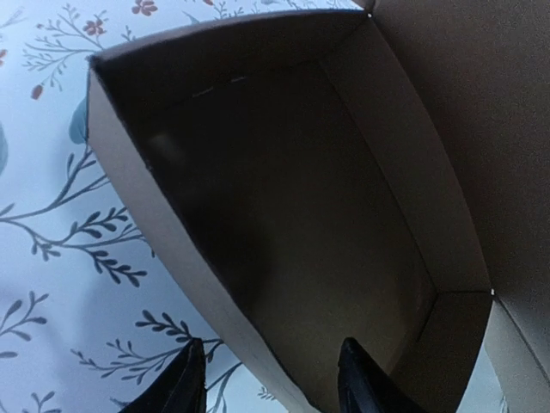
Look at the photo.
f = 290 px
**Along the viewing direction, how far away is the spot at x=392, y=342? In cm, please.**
18.5

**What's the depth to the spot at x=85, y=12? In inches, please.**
4.7

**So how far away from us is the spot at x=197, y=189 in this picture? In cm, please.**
13.4

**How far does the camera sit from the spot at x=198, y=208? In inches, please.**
5.2

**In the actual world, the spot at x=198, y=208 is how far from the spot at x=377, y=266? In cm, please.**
12.9

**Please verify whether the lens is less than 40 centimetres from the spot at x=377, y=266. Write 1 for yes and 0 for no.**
1

